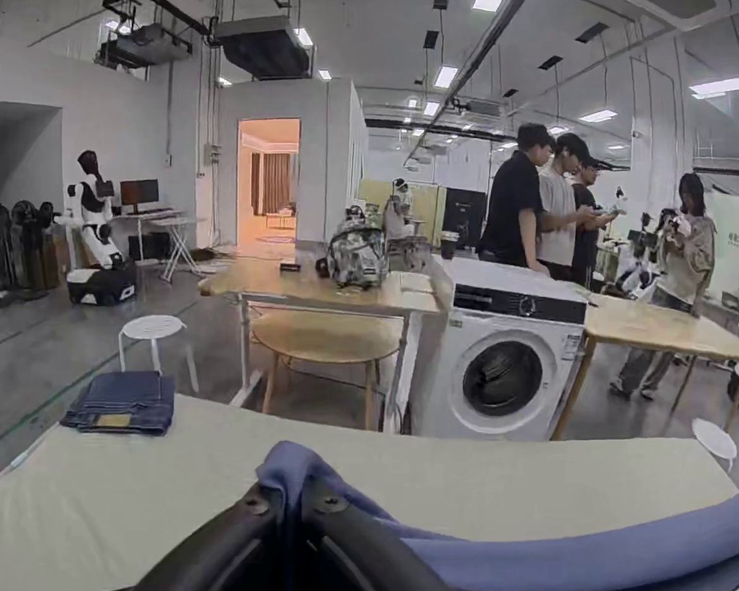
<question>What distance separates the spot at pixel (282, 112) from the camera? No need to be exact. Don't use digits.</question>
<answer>five hundred fifty-eight centimetres</answer>
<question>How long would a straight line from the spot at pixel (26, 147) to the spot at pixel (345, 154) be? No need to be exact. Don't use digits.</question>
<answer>four hundred ninety-seven centimetres</answer>
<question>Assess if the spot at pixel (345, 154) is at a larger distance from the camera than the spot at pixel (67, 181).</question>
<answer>yes</answer>
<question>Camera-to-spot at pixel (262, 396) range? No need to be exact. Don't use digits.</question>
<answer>one hundred eighty centimetres</answer>
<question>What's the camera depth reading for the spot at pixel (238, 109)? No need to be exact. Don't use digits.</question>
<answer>five hundred fifty-three centimetres</answer>
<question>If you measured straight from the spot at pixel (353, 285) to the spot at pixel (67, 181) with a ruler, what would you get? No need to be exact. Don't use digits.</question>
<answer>four hundred twenty-four centimetres</answer>
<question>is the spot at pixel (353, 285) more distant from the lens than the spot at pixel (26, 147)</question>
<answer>no</answer>
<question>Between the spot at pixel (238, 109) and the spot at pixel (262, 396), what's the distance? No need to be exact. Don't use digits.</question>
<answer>five hundred sixty-three centimetres</answer>
